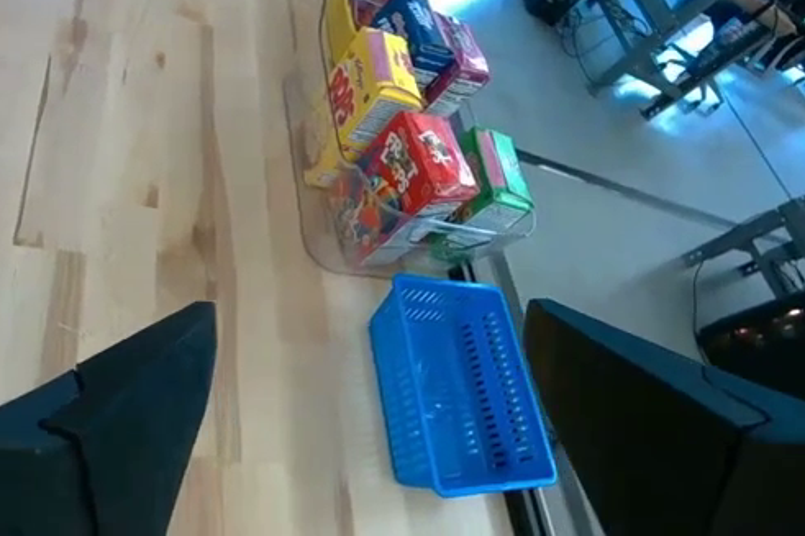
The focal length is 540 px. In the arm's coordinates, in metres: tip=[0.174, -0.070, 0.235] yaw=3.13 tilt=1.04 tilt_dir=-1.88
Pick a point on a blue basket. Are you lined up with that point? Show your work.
Blue basket: pixel (461, 412)
Where the gripper would land if lowered straight down: (146, 503)
Offset right in the picture ~ 0.237 m
Offset up in the picture ~ 0.086 m
Picture right, in the arm's axes = (cos(yaw), sin(yaw)) = (cos(3.13), sin(3.13)) = (-1.000, 0.012)
Picture up, in the arm's axes = (-sin(yaw), cos(yaw)) = (-0.012, -1.000)
Move = offset right * picture right + offset up * picture up = 0.237 * (-1.000, 0.012) + 0.086 * (-0.012, -1.000) = (-0.238, -0.083) m
Goal = tip + move = (0.174, -0.070) + (-0.238, -0.083) = (-0.064, -0.153) m
Distance to move = sqrt((-0.238)**2 + (-0.083)**2) = 0.252 m
Lined up (within 0.02 m)? 0.252 >= 0.02, so no
